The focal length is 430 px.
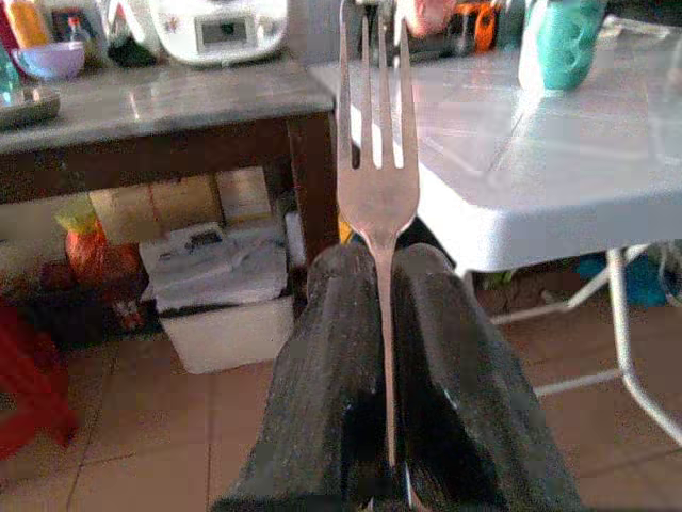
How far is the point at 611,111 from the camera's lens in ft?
1.34

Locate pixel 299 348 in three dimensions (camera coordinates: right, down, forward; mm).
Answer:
(-6, 15, 67)

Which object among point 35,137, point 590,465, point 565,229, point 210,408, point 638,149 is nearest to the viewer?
point 565,229

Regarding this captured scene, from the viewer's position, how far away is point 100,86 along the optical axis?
829mm

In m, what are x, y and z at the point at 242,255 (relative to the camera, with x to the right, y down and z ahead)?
(-0.266, 0.013, 1.173)

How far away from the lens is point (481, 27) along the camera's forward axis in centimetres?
81.5

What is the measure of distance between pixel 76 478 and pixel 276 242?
0.72 meters

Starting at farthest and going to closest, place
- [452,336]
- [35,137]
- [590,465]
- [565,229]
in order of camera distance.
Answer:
1. [590,465]
2. [35,137]
3. [565,229]
4. [452,336]

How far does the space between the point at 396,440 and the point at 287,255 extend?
1.14 m

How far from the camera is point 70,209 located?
1.15 metres

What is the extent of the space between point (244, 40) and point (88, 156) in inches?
18.63

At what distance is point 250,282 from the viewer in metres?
1.08

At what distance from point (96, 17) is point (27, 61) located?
0.717 ft

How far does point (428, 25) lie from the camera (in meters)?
0.82

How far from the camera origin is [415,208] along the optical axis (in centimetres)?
10.8

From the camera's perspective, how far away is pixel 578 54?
45.3 centimetres

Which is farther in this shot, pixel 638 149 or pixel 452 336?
pixel 638 149

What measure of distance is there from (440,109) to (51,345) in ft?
3.76

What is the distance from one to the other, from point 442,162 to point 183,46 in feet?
2.58

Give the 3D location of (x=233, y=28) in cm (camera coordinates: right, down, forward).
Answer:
(-22.4, -47.2, 90.6)

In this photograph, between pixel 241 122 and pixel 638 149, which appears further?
pixel 241 122

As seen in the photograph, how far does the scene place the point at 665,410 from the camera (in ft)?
3.14

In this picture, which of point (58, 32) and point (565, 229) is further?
point (58, 32)
